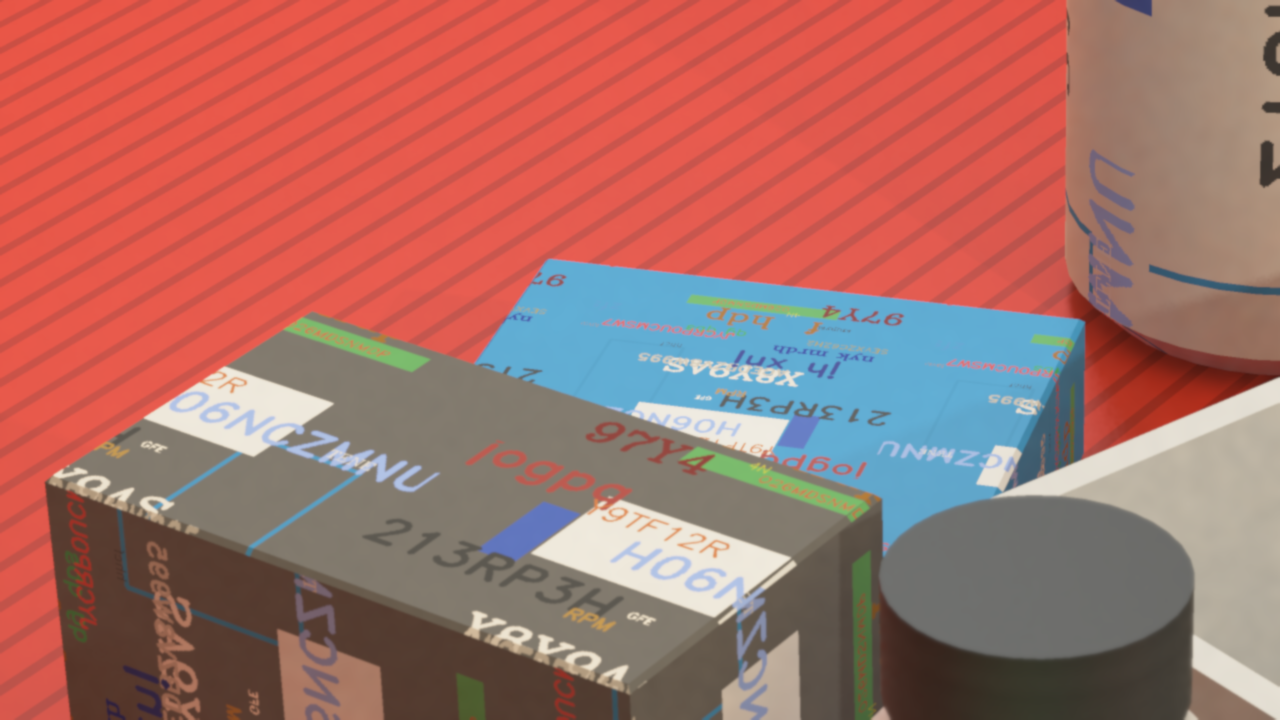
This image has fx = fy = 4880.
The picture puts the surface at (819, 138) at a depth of 87 centimetres.
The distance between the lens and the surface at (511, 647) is 61 centimetres.
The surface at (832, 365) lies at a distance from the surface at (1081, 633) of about 29 centimetres.
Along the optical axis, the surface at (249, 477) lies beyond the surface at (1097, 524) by 17 centimetres.
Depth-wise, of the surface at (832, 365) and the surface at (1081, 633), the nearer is the surface at (1081, 633).
